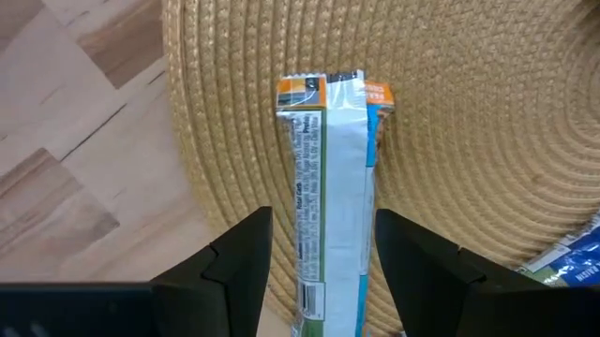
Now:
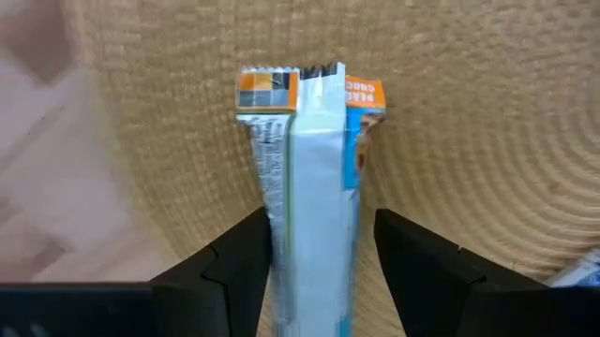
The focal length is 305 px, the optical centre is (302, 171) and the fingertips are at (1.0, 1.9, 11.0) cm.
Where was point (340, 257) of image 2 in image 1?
[363, 225]
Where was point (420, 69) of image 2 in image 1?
[429, 78]
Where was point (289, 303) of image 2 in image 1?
[319, 263]
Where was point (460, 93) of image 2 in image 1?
[461, 97]
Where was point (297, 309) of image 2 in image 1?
[324, 270]
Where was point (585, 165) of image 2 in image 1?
[561, 161]
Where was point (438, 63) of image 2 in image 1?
[444, 73]
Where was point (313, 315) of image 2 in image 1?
[338, 272]
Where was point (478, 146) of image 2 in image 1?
[474, 141]
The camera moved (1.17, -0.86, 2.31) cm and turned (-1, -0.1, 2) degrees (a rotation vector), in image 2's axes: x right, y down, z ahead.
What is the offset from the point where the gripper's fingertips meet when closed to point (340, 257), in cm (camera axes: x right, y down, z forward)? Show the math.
Same point in image 1: (363, 225)
Lens distortion: small
Without the rotation = (363, 225) rotated by (1, 0.1, -2) degrees = (365, 217)
Disparity in y = 217 - 257 = -40 px
Pixels from centre = 217 - 171 = 46 px
Depth = (focal length * move down - pixels from centre * move ahead) / disparity = (305 * (-0.86) - 46 * 2.31) / (-40) = (-262.3 - 106.26) / (-40) = -368.56 / (-40) = 9.2 cm
Right of the camera = (x - centre x) * depth / focal length = (340 - 302) * 9.2 / 305 = 1.1 cm
Down from the camera = (y - centre y) * depth / focal length = (257 - 171) * 9.2 / 305 = 2.6 cm
Offset = (right, down, depth) - fingertips = (1.1, 2.6, 9.2) - (1.0, 1.9, 11.0) = (0.1, 0.7, -1.8) cm
Is that point where the fingertips would close? yes
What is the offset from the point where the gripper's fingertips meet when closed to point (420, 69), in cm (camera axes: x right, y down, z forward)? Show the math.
Same point in image 1: (429, 78)
Lens distortion: small
Without the rotation = (429, 78) rotated by (1, 0.1, -2) degrees = (427, 68)
Disparity in x = 427 - 420 = 7 px, too small to triangulate
Depth: about 9.2 cm
Right of the camera = (x - centre x) * depth / focal length = (420 - 302) * 9.2 / 305 = 3.6 cm
Down from the camera = (y - centre y) * depth / focal length = (69 - 171) * 9.2 / 305 = -3.1 cm
Offset = (right, down, depth) - fingertips = (3.6, -3.1, 9.2) - (1.0, 1.9, 11.0) = (2.6, -5.0, -1.8) cm
Is that point where the fingertips would close? no
